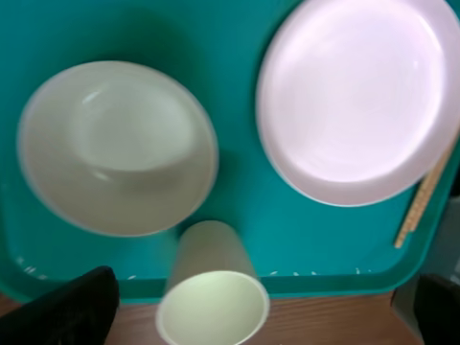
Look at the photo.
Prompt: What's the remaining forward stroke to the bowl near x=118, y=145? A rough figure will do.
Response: 156 mm.

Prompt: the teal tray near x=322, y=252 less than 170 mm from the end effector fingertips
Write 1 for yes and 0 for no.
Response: 0

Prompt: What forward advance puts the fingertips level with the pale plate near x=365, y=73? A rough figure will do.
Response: 203 mm.

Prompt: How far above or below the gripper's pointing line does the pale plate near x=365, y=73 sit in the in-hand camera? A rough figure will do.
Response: Up 33 mm.

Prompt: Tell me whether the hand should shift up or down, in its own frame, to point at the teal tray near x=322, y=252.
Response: Down.

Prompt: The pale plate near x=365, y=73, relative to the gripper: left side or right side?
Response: Right.

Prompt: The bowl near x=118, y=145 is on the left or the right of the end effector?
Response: Left.

